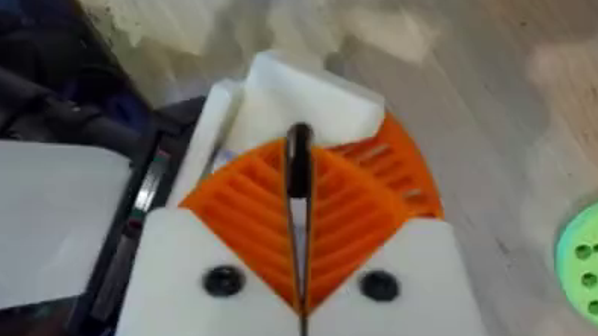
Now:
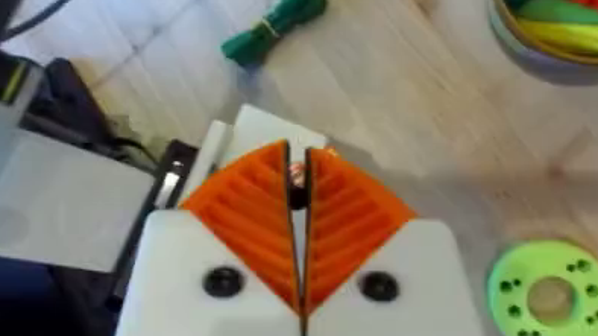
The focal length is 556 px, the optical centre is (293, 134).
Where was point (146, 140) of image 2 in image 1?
[134, 41]
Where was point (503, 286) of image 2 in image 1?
[579, 250]
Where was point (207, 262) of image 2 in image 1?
moved
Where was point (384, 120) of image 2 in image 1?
[444, 29]
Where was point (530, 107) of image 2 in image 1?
out of view
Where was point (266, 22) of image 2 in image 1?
out of view
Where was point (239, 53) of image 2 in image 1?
out of view
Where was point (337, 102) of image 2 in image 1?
[382, 1]
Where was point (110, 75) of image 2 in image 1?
out of view
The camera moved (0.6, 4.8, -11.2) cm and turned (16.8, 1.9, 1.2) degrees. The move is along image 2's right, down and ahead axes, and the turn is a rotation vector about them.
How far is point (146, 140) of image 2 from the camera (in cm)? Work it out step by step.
Same point in image 1: (134, 41)
Lens distortion: small
With the camera's turn undone = (134, 41) rotated by (-16.8, -1.9, -1.2) degrees = (114, 209)
Parallax in y = 209 − 140 = 69 px
Pixels from centre = 209 − 134 = 75 px
Depth = (focal length × move down − pixels from centre × move ahead) ÷ parallax = (556 × 4.8 − 75 × (-11.2)) ÷ 69 = (2668.8 − (-840)) ÷ 69 = 3508.8 ÷ 69 = 50.9 cm
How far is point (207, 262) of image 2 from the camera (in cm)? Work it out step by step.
Same point in image 1: it moved, so can't triangulate
Depth ≈ 15.3 cm
